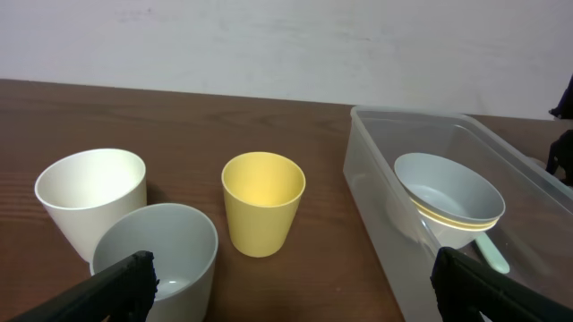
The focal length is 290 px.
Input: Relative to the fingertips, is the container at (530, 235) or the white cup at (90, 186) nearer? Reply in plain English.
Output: Closer one's the white cup.
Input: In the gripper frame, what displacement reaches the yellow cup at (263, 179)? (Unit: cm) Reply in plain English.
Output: Move 2.6 cm left, 7.7 cm down and 19.2 cm forward.
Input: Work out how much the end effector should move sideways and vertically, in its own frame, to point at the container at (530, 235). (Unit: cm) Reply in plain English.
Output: The alignment correction needed for the container at (530, 235) in the gripper's own frame is 26.0 cm right and 13.5 cm down.
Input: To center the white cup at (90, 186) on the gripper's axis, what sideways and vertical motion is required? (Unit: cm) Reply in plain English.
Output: The sideways and vertical offset from the gripper's axis to the white cup at (90, 186) is 18.2 cm left and 6.5 cm down.
